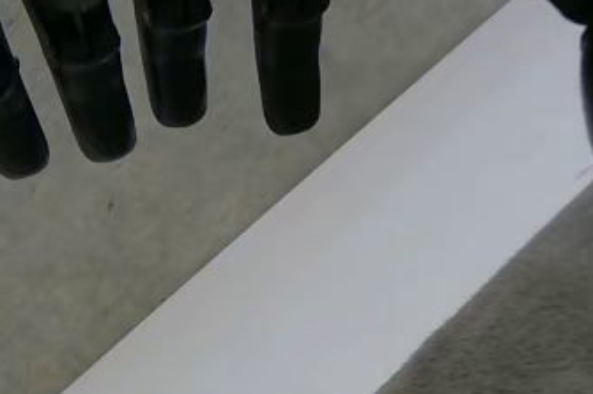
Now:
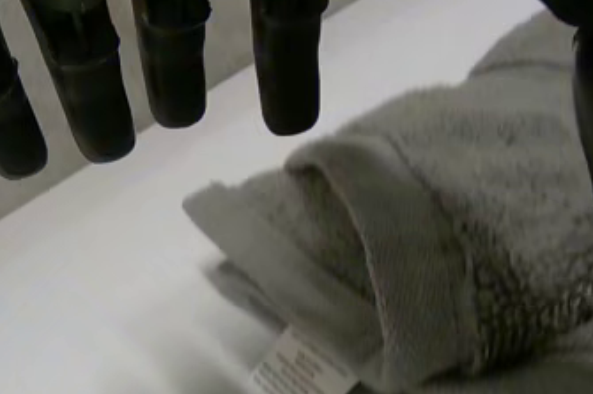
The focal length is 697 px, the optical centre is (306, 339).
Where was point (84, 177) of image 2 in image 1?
[302, 195]
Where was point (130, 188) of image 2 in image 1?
[361, 196]
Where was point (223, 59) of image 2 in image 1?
[403, 69]
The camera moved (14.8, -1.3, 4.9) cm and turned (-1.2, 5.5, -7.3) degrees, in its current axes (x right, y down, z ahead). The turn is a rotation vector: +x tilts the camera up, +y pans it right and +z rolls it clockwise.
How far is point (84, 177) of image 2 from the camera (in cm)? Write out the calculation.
In image 1: (302, 195)
Lens distortion: small
Corrected for the turn = (302, 195) rotated by (1.2, -5.5, 7.3) degrees = (254, 176)
Disparity in x = 254 - 84 = 170 px
Pixels from centre = 254 - 306 = -52 px
Depth = (focal length · move right - pixels from centre · move ahead) / disparity = (697 · 14.8 - (-52) · 4.9) / 170 = (10315.6 - (-254.8)) / 170 = 10570.4 / 170 = 62.2 cm
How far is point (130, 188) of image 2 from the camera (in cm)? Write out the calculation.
In image 1: (361, 196)
Lens distortion: small
Corrected for the turn = (361, 196) rotated by (1.2, -5.5, 7.3) degrees = (313, 185)
Disparity in x = 313 - 130 = 183 px
Pixels from centre = 313 - 306 = 7 px
Depth = (focal length · move right - pixels from centre · move ahead) / disparity = (697 · 14.8 - 7 · 4.9) / 183 = (10315.6 - 34.3) / 183 = 10281.3 / 183 = 56.2 cm
